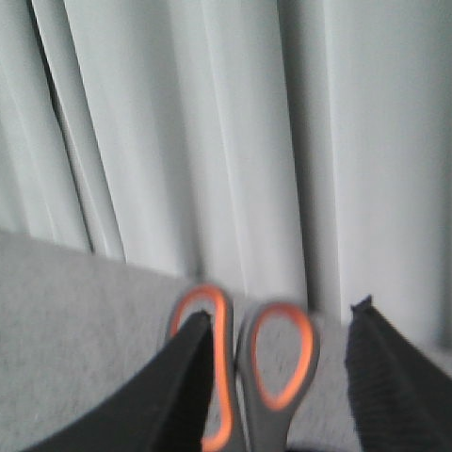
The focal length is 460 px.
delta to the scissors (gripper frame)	Left: 0.2 inches, down: 3.0 inches, forward: 2.3 inches.
